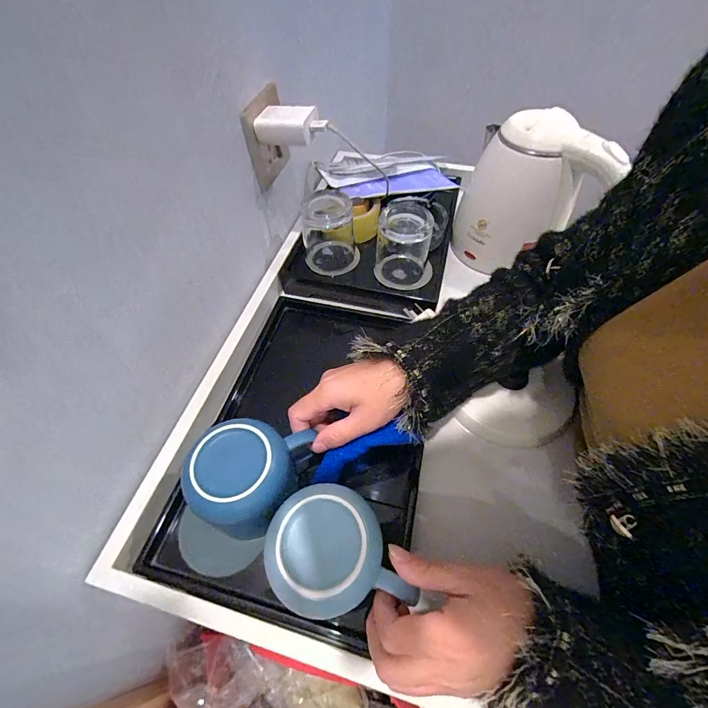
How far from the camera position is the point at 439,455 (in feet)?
1.187

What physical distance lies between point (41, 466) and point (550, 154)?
0.563 meters

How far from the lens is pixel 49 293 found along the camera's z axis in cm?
21.5

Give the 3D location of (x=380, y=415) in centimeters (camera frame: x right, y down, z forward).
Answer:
(2.2, 5.0, 28.1)

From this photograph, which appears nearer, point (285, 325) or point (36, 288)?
point (36, 288)

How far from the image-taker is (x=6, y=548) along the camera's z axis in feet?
0.724

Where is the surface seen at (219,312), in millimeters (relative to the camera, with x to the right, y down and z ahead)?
(-151, -47, 391)

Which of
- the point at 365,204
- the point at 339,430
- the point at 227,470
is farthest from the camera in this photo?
the point at 365,204

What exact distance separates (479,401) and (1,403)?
38.8cm

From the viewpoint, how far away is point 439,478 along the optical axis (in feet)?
1.147

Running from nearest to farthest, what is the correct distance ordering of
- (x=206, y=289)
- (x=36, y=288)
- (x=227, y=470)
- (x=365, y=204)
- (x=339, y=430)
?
(x=36, y=288), (x=227, y=470), (x=339, y=430), (x=206, y=289), (x=365, y=204)

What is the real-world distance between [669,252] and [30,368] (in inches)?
15.55

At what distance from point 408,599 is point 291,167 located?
1.805ft

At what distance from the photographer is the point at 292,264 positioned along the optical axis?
492 millimetres

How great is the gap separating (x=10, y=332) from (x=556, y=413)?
18.07 inches

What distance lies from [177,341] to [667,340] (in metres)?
0.380

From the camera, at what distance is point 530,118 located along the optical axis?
41.0cm

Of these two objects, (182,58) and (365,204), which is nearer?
(182,58)

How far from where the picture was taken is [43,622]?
257 millimetres

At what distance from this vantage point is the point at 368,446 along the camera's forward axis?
0.294 m

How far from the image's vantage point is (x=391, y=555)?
0.236 metres

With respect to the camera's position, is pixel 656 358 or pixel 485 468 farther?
pixel 485 468

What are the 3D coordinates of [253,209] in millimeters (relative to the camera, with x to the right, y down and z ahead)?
(-124, -180, 430)
